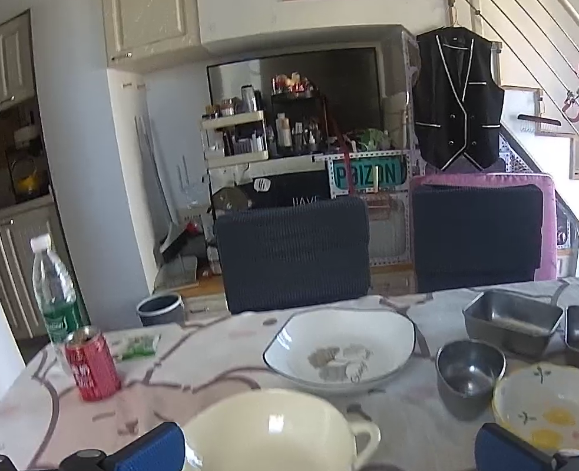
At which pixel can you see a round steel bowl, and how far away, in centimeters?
(470, 378), 49.6 centimeters

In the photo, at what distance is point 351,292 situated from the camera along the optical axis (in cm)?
118.6

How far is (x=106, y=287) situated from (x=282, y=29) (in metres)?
1.656

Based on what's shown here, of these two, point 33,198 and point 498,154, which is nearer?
point 498,154

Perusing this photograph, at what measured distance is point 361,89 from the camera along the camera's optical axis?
2.539 metres

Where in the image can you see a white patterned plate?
[340,351]

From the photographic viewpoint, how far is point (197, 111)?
8.514ft

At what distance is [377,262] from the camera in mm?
2338

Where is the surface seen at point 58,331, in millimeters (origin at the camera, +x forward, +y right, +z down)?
(621, -370, 134)

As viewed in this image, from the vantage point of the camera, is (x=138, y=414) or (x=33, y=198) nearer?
(x=138, y=414)

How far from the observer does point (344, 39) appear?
2.298m

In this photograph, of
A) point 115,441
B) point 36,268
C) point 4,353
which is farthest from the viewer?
point 4,353

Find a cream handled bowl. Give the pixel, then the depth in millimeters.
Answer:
(267,460), 419 millimeters

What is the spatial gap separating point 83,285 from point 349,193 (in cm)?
157.7

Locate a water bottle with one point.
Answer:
[56, 295]

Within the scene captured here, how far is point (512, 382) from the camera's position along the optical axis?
43.3 centimetres

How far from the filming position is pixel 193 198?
2.738 meters

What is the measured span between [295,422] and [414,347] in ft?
0.789

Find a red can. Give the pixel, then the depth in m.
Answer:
(91, 364), 0.557 m

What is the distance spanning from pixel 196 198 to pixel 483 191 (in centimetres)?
195.0

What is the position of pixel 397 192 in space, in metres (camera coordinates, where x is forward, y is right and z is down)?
(2.218, 0.549, -0.231)

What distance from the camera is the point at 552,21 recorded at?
1.926 metres

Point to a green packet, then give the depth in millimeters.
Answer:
[137, 345], 715 millimeters
